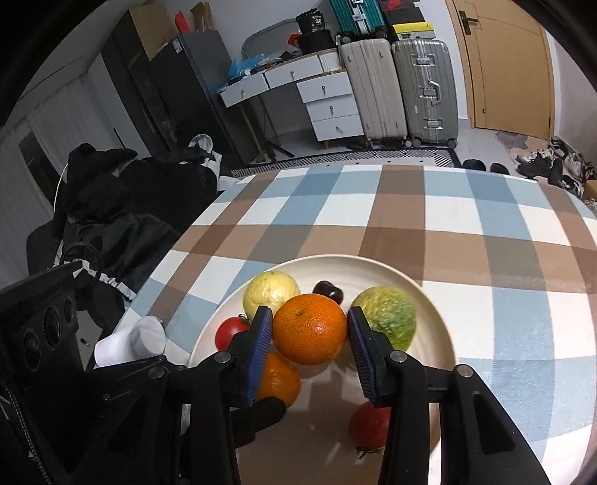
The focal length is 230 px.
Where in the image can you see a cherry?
(328, 291)

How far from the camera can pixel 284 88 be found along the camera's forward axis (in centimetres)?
167.6

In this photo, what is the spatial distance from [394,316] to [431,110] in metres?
1.677

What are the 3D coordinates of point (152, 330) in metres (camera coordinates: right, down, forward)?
(-0.189, 0.088, 0.219)

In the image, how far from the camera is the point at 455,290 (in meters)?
0.172

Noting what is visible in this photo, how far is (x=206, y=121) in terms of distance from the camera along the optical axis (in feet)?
5.352

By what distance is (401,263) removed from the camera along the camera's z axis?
0.210 meters

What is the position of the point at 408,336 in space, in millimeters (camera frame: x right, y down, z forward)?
(63, 50, 130)

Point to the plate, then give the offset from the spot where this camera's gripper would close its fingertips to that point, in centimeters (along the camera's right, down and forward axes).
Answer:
(428, 298), offset (8.4, -0.7, 1.7)

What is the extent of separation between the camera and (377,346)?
8.6cm

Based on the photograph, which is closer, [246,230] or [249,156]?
[246,230]

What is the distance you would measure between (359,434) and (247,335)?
8.9cm

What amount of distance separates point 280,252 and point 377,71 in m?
1.624

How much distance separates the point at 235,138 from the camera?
1795mm

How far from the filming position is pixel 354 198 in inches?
12.11

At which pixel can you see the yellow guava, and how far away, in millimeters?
[270,291], 170 millimeters

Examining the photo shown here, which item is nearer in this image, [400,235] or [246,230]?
[400,235]

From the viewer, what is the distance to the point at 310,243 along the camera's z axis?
0.890 ft

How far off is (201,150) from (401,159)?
1.212 m

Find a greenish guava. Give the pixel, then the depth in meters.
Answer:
(386,317), 0.131 meters

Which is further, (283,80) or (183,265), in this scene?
(283,80)
